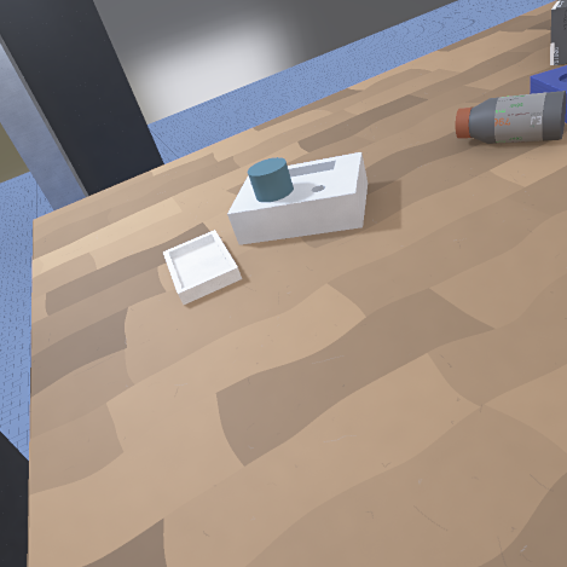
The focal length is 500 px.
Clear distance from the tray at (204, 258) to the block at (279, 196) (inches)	0.6
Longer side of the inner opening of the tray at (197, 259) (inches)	3.0
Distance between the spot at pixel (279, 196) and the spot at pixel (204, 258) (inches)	3.6
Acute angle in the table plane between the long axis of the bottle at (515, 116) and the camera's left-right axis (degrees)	30
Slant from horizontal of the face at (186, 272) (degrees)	0
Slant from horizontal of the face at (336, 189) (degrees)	1
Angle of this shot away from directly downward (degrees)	57
